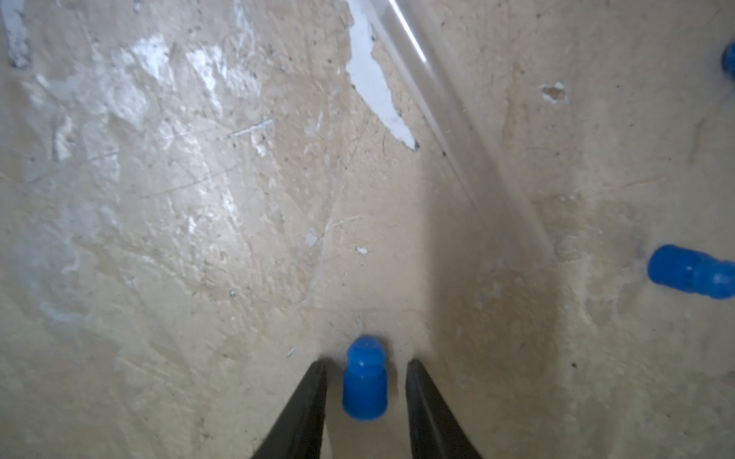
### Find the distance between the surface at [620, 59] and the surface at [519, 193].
0.055 m.

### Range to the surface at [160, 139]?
0.078 m.

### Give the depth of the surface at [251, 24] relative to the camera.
0.076 m.

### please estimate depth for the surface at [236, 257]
0.087 m.

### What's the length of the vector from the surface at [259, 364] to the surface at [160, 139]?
0.077 m.

